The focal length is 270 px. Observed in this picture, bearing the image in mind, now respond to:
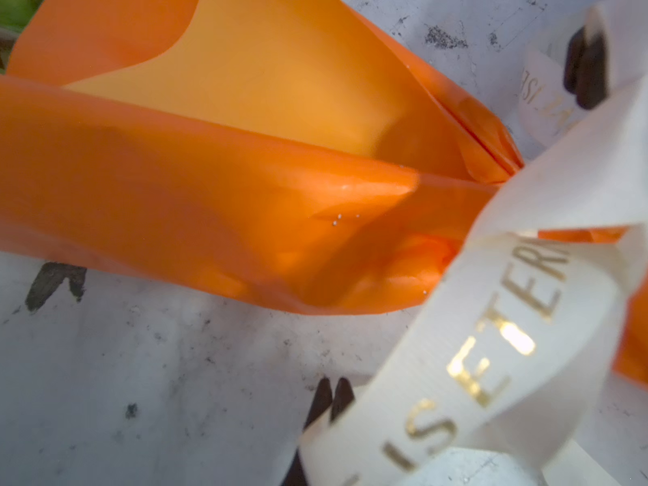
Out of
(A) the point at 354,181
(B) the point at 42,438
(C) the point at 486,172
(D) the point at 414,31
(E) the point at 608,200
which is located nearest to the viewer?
(E) the point at 608,200

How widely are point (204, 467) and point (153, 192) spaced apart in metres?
0.114

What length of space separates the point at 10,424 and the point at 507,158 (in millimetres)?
240

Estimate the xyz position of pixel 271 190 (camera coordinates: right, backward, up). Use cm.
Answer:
(-1.5, -7.8, 1.4)

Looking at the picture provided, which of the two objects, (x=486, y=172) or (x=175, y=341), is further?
(x=175, y=341)

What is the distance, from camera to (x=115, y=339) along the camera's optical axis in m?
0.138

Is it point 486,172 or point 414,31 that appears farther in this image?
point 414,31

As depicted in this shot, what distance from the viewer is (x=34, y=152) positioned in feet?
0.241

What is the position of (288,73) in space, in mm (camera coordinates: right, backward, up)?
(-16, -121, 70)

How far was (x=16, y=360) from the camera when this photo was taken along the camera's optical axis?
138 millimetres

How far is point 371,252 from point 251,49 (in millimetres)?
102

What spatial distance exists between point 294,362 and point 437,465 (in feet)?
0.246

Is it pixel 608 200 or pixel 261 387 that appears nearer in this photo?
pixel 608 200

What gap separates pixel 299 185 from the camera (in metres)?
0.077

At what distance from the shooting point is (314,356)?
131mm

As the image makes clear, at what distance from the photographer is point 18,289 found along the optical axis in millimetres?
146

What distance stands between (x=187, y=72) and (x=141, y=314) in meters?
0.109

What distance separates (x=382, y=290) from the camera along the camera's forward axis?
0.100m

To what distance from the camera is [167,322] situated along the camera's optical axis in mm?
139

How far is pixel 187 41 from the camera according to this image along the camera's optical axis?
12.8cm

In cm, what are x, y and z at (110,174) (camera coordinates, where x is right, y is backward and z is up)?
(-5.8, -7.7, 1.7)

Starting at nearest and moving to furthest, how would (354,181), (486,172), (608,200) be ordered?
(608,200)
(354,181)
(486,172)

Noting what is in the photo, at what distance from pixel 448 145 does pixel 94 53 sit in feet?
0.508
